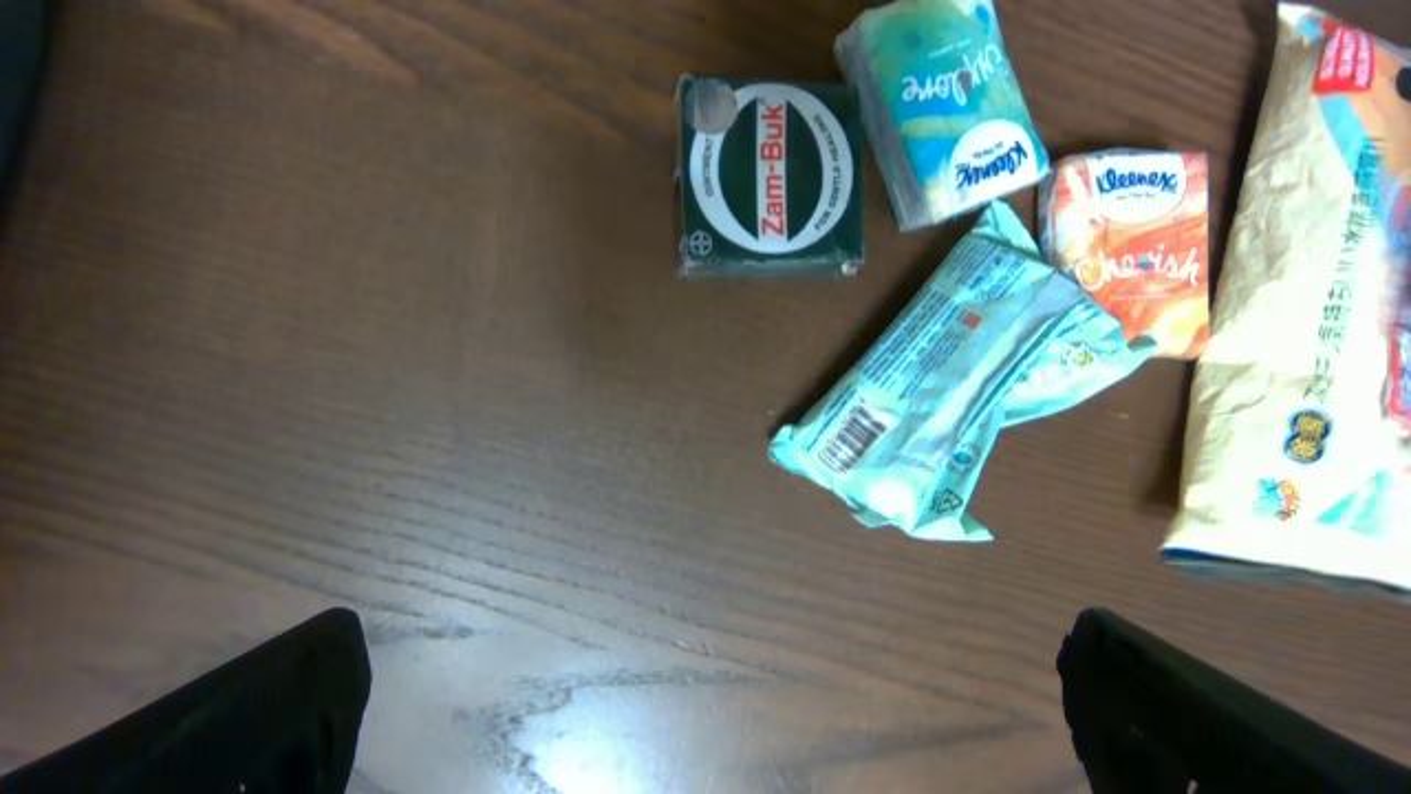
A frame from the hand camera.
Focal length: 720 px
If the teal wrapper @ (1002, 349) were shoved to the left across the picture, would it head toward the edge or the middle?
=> The middle.
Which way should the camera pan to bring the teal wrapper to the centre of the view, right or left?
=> Right.
